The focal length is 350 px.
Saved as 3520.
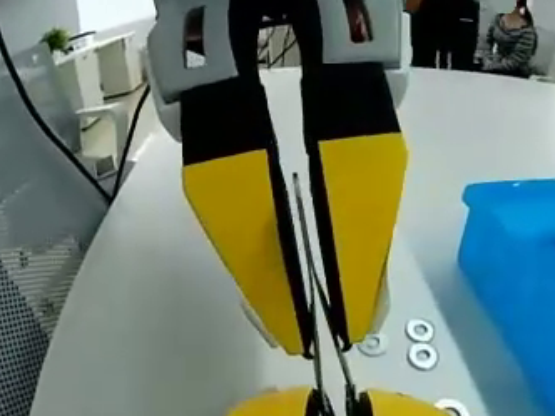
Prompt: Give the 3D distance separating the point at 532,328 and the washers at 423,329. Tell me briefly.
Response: 58 mm or so.

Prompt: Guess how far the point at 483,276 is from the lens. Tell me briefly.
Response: Roughly 170 mm from the viewpoint.

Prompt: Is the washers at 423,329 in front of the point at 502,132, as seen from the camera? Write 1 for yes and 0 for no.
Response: 1

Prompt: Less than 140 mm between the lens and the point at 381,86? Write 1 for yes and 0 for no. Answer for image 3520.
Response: 1

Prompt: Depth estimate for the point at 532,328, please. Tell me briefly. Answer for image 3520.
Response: Estimated at 125 mm.

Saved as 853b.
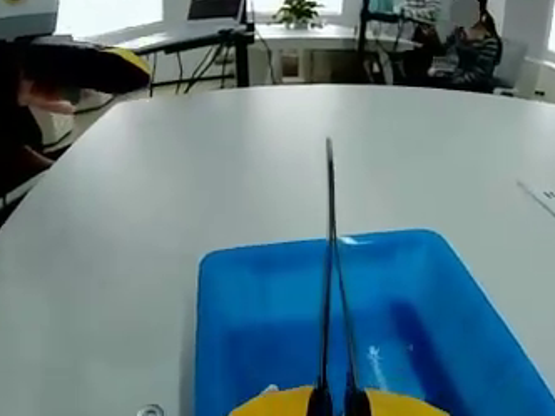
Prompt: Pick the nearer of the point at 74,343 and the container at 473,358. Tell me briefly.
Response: It's the container at 473,358.

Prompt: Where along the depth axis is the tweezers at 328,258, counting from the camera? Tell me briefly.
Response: Around 172 mm.

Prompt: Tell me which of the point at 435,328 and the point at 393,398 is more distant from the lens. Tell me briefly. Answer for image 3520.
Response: My answer is the point at 435,328.

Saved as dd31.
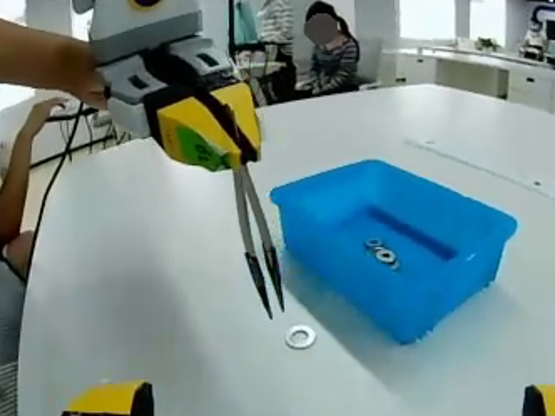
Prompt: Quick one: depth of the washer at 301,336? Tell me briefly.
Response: It's 217 mm away.

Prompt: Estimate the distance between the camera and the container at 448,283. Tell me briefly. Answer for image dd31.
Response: Maybe 182 mm.

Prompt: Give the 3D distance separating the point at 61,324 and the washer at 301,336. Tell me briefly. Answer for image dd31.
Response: That's roughly 206 mm.

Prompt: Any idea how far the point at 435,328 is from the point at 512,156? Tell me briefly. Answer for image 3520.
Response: approx 271 mm

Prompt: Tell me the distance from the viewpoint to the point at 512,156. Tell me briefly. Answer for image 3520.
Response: 328 mm.

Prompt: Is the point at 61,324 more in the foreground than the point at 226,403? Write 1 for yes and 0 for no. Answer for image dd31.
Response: 0

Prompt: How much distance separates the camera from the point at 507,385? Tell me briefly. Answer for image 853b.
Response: Approximately 104 mm.

